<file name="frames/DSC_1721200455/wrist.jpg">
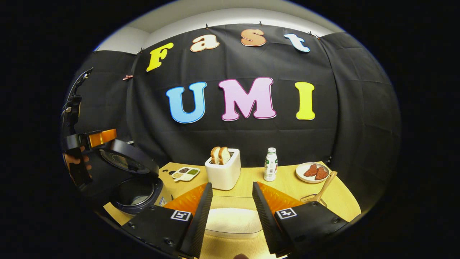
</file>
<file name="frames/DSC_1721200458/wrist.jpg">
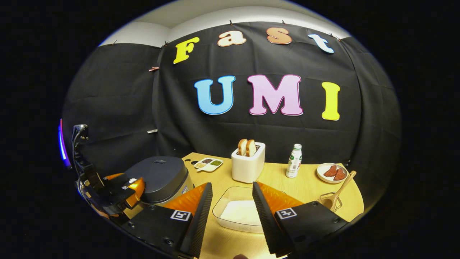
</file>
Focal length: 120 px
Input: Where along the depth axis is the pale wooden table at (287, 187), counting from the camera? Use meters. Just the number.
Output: 0.450
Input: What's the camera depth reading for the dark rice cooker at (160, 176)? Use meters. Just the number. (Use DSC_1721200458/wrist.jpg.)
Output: 0.249
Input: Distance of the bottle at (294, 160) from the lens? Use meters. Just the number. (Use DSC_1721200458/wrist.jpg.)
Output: 0.487
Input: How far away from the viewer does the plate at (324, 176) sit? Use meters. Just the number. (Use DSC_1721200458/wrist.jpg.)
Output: 0.428
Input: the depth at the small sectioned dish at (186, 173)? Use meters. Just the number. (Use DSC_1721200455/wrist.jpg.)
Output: 0.651
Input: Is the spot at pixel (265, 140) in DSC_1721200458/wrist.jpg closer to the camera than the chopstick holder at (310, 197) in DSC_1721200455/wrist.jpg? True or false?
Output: False.
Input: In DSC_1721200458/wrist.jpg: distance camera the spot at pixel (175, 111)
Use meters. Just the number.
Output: 0.847
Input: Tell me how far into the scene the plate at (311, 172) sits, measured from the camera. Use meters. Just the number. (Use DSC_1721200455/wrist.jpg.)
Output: 0.501
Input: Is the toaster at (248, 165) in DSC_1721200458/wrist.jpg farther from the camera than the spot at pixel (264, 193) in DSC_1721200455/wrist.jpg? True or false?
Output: True.
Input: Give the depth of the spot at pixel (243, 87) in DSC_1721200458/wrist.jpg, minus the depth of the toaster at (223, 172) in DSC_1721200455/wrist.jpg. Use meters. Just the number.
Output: 0.269
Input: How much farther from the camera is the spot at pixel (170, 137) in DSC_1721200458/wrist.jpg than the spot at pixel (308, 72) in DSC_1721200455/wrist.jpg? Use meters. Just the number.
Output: 0.272
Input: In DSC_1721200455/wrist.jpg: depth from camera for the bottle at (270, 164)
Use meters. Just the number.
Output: 0.520
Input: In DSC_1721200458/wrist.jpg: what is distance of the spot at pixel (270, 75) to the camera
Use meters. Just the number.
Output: 0.670
